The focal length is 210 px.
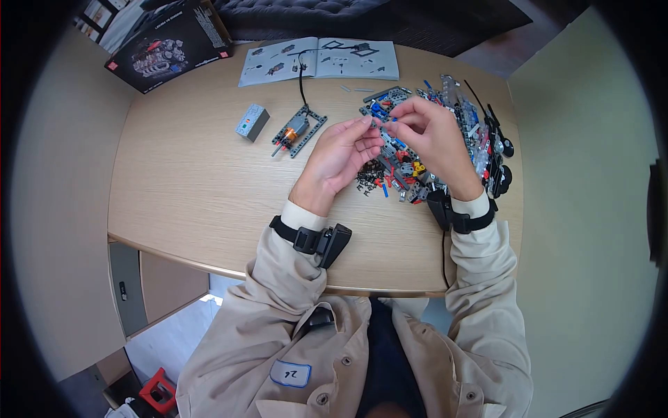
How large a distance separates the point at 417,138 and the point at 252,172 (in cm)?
29.3

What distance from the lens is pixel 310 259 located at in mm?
309

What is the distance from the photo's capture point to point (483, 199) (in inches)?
9.65

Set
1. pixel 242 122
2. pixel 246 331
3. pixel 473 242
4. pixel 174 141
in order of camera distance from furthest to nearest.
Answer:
pixel 174 141, pixel 242 122, pixel 473 242, pixel 246 331

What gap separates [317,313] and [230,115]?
0.424m

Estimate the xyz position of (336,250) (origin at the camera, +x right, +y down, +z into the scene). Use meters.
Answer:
(-0.005, 0.055, 0.321)

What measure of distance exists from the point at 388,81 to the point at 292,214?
33.8cm

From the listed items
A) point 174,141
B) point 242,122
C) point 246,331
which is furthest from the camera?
point 174,141

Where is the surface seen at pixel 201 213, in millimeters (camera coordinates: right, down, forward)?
(-280, 1, 371)

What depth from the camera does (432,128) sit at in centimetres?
22.1

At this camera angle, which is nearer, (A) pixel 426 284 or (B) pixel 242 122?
(B) pixel 242 122

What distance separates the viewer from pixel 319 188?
284mm

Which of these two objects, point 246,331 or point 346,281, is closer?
point 246,331

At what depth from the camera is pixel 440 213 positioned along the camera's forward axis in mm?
311

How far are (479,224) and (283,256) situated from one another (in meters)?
0.272

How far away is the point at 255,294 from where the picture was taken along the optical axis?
0.276 m

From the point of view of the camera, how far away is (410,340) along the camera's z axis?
255mm

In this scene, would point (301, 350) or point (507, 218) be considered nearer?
point (301, 350)

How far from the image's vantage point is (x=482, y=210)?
0.243 metres

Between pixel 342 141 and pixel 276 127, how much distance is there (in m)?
0.183

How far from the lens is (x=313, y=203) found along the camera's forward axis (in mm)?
287

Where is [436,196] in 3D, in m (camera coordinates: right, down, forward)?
(0.152, -0.027, 0.309)

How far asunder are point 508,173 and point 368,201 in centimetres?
34.3
